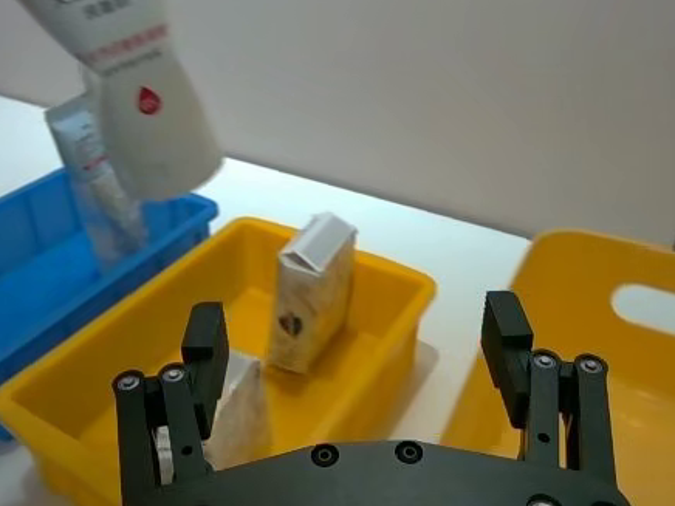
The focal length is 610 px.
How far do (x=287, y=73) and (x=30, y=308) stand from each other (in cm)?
35.3

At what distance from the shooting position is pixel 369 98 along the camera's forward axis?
0.634m

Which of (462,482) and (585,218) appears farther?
(585,218)

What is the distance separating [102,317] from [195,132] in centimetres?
16.5

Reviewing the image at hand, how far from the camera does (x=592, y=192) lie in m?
0.584

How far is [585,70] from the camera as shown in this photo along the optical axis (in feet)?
1.719

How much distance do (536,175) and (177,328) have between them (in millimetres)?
371

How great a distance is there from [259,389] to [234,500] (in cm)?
22.0

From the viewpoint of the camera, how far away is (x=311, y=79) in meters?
0.653

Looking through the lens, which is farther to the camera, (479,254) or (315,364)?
(479,254)

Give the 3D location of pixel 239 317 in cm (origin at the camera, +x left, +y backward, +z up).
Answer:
(8.1, -50.5, -5.3)

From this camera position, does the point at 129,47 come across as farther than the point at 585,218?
No

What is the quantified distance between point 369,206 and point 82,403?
1.215 feet

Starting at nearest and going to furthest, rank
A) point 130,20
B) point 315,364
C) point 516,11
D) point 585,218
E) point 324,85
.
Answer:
point 130,20
point 315,364
point 516,11
point 585,218
point 324,85

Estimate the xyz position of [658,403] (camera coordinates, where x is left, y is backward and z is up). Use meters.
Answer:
(-0.229, -0.440, -0.107)

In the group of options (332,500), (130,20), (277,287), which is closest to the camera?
(332,500)

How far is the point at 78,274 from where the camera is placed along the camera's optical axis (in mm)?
547

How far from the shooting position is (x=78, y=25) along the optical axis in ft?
0.787

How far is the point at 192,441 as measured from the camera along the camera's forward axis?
0.466 feet

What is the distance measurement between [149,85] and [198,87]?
48.1 cm

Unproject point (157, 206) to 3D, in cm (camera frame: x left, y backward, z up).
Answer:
(16.5, -55.2, 4.3)

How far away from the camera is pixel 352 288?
47.2 cm

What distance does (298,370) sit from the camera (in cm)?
44.9
